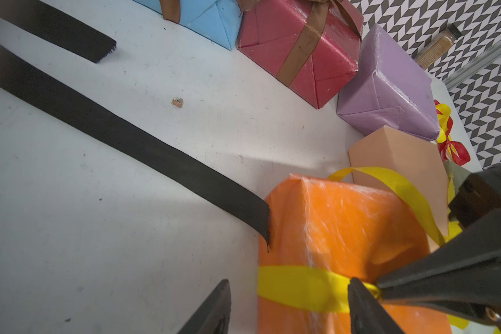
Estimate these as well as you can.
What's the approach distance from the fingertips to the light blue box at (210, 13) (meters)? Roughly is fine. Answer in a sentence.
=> In the gripper's forward direction, the gap from the tips to the light blue box at (210, 13) measures 0.19 m.
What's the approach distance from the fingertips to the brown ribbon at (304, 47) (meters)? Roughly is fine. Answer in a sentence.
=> In the gripper's forward direction, the gap from the tips to the brown ribbon at (304, 47) measures 0.19 m.
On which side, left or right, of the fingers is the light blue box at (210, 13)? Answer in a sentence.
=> Relative to the gripper, the light blue box at (210, 13) is on the left.
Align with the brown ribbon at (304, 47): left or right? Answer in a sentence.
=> Relative to my fingers, the brown ribbon at (304, 47) is on my right.
